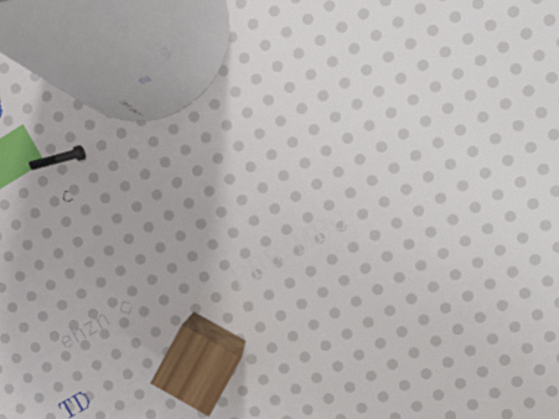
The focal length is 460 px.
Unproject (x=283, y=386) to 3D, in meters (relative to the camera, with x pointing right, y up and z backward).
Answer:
(0.001, -0.073, -0.187)

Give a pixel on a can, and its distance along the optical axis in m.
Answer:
[78,11], 0.096 m

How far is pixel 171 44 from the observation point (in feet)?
0.438

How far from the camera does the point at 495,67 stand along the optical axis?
0.629ft

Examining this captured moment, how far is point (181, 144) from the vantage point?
0.623 feet

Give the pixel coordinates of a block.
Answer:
[200, 363]

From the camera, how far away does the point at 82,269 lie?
0.617ft

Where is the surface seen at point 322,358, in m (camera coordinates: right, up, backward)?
(0.018, -0.061, -0.188)

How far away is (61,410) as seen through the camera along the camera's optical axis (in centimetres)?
18.6

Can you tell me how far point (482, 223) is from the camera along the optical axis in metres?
0.190

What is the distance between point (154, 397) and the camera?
18.7 cm

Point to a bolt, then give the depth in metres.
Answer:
(58, 158), 0.184 metres

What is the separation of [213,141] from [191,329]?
0.076 m

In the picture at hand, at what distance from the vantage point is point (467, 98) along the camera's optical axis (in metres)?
0.191
